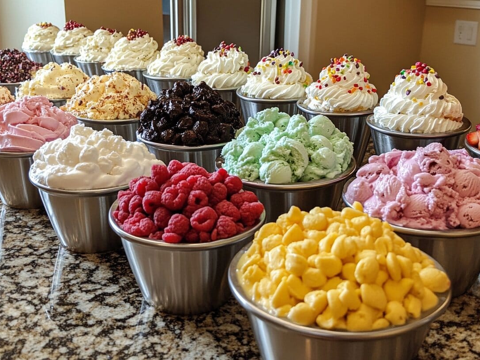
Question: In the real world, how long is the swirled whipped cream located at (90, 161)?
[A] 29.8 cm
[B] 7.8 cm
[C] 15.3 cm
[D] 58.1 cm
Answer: [C] 15.3 cm

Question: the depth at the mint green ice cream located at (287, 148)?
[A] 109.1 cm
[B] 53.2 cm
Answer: [A] 109.1 cm

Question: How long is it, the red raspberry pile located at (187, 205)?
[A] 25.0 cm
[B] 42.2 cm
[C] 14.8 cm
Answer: [C] 14.8 cm

